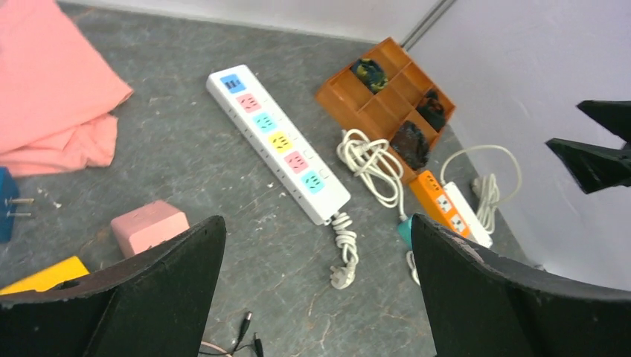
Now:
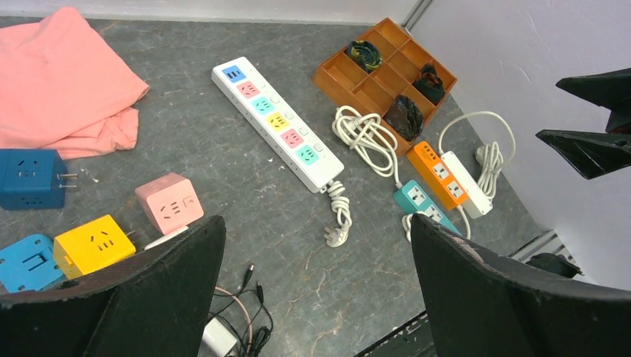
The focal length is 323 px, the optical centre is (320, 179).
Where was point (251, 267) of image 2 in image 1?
[248, 316]
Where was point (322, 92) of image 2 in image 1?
[325, 111]
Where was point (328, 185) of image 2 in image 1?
[333, 217]
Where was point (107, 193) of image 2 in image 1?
[72, 222]
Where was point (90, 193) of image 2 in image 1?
[49, 222]
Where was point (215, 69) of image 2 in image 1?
[212, 76]
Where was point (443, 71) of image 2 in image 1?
[443, 98]
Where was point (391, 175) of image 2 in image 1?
[396, 206]
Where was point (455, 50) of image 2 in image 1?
[454, 77]
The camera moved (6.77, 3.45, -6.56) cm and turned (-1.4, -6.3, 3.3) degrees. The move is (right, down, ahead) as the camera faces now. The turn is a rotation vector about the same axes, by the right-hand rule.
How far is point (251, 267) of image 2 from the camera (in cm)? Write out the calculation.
Same point in image 1: (248, 316)
Lens distortion: small
With the camera's turn undone = (248, 316) rotated by (1.4, 6.3, -3.3) degrees = (293, 307)
Parallax in x = 293 - 251 = 42 px
Pixels from centre = 293 - 320 = -27 px
Depth = (focal length * move right - pixels from centre * move ahead) / parallax = (323 * 6.77 - (-27) * (-6.56)) / 42 = (2186.71 - 177.12) / 42 = 2009.59 / 42 = 47.8 cm
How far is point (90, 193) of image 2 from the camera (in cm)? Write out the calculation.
Same point in image 1: (49, 222)
Lens distortion: small
With the camera's turn undone = (49, 222) rotated by (1.4, 6.3, -3.3) degrees = (108, 224)
Parallax in y = 224 - 193 = 31 px
Pixels from centre = 224 - 179 = 45 px
Depth = (focal length * move down - pixels from centre * move ahead) / parallax = (323 * 3.45 - 45 * (-6.56)) / 31 = (1114.35 - (-295.2)) / 31 = 1409.55 / 31 = 45.5 cm
